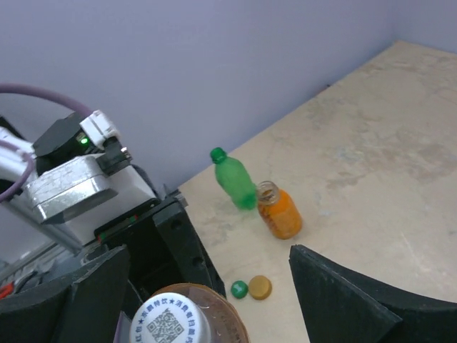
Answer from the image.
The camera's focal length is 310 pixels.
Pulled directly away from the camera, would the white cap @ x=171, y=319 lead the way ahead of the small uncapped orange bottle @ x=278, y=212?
no

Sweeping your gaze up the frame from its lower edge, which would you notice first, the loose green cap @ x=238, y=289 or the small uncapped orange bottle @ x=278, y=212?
the loose green cap

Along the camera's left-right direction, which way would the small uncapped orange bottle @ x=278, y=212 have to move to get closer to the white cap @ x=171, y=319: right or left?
left

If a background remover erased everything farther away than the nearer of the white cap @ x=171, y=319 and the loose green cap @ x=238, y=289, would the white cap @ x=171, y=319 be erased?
no

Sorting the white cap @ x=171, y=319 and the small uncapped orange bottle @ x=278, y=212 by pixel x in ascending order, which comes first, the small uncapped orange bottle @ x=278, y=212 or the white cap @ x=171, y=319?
the white cap

